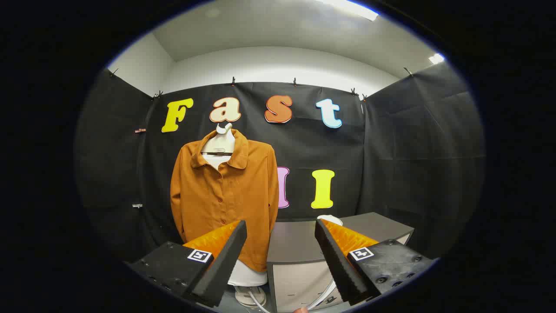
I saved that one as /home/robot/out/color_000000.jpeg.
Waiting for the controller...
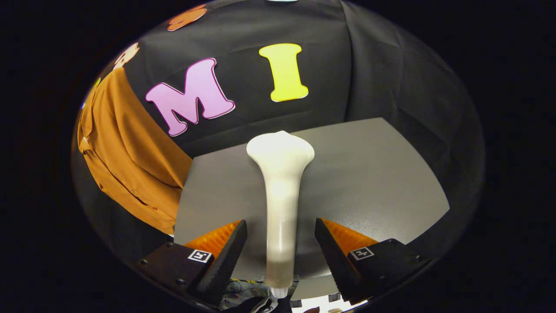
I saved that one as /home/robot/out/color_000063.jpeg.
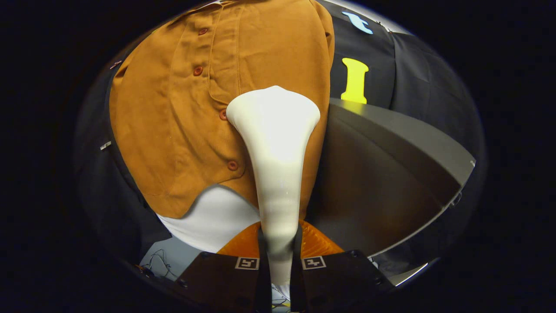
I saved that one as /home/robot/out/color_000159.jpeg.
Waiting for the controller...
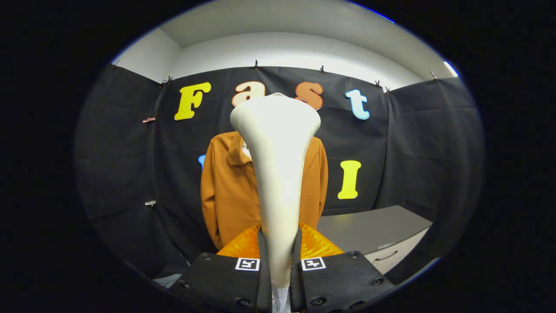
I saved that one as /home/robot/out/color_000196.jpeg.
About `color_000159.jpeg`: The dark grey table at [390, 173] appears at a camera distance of 0.069 m.
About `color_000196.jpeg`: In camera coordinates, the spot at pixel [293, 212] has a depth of 0.107 m.
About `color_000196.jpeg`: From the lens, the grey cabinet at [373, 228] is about 0.418 m away.
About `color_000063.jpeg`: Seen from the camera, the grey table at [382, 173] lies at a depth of 0.186 m.
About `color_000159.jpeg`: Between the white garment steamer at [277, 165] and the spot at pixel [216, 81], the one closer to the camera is the white garment steamer at [277, 165].
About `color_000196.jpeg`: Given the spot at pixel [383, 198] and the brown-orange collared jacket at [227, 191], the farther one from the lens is the spot at pixel [383, 198].
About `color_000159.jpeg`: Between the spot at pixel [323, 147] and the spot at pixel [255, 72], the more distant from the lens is the spot at pixel [323, 147].
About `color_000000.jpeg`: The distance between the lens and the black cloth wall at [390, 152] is 0.828 m.
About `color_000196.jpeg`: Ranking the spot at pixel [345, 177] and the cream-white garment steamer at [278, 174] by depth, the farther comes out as the spot at pixel [345, 177].
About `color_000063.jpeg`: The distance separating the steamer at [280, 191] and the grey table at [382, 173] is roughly 0.164 m.
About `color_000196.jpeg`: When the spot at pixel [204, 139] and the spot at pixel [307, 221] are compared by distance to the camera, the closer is the spot at pixel [307, 221].
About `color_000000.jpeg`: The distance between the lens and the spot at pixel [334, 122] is 1.013 m.
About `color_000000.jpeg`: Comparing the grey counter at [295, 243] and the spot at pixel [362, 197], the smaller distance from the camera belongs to the grey counter at [295, 243].
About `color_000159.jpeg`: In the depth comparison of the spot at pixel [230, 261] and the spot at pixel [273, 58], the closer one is the spot at pixel [230, 261].
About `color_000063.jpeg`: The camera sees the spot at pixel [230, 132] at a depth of 0.662 m.
